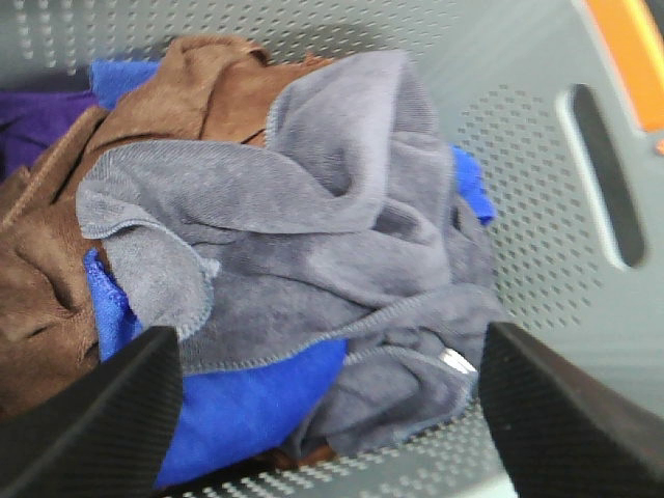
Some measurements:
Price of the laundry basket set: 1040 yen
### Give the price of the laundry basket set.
1040 yen

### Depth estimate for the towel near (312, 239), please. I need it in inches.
10.7in

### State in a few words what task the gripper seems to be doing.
Picking cloths from a basket

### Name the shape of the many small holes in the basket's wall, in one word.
Round

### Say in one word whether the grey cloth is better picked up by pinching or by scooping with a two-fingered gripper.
Pinching

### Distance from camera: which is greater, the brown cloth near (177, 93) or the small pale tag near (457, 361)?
The small pale tag

